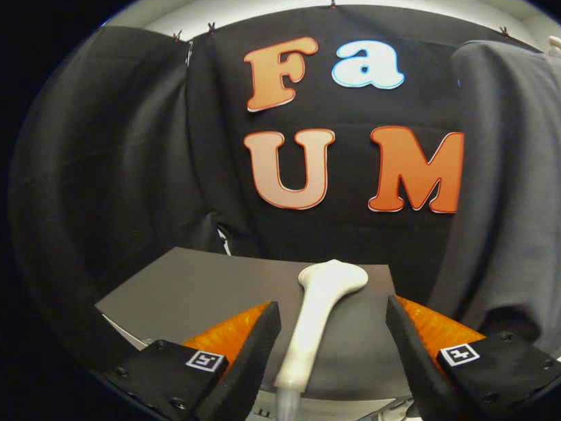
From the lens, the grey board near x=196, y=291 is about 38 cm away.
The z-distance from the camera to point x=164, y=317 is 30 cm.
Point x=177, y=300 appears at a camera distance of 35 cm.
Taking depth into account, the grey board near x=196, y=291 and point x=303, y=193 are 56 cm apart.
Between point x=170, y=349 and point x=164, y=317, the distance is 30 cm.
